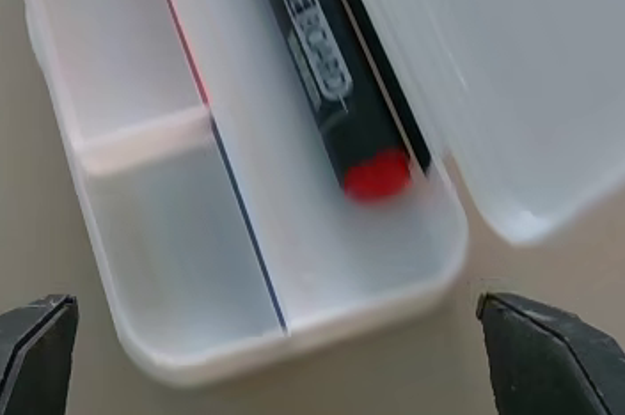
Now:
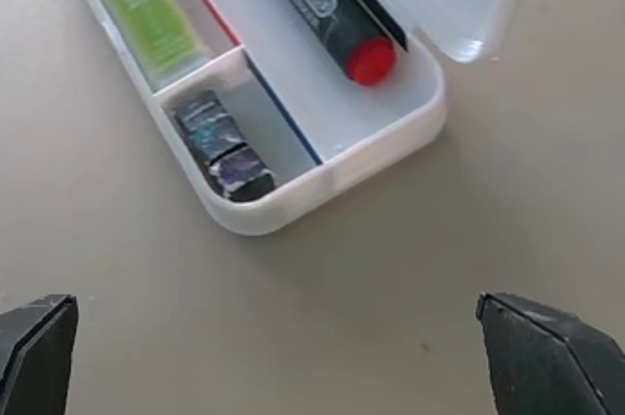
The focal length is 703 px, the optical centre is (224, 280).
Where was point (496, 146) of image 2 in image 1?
hidden
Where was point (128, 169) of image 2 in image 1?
[24, 230]
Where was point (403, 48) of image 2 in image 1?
[422, 171]
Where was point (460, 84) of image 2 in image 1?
[479, 234]
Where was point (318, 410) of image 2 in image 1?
out of view
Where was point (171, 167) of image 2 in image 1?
[82, 245]
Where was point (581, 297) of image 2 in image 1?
out of view
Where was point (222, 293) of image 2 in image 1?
out of view
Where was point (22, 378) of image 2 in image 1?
on the gripper
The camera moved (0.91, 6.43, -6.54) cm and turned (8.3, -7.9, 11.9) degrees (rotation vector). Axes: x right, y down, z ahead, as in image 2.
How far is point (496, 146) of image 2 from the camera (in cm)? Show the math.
In image 1: hidden, so can't triangulate
Estimated depth: about 22.4 cm
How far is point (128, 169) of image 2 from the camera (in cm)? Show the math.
In image 1: (24, 230)
Lens distortion: small
Corrected for the turn = (24, 230) rotated by (-8.3, 7.9, -11.9) degrees = (129, 363)
Parallax in y = 363 - 169 = 194 px
Pixels from centre = 363 - 280 = 83 px
Depth = (focal length * move down - pixels from centre * move ahead) / parallax = (703 * 6.43 - 83 * (-6.54)) / 194 = (4520.29 - (-542.82)) / 194 = 5063.11 / 194 = 26.1 cm
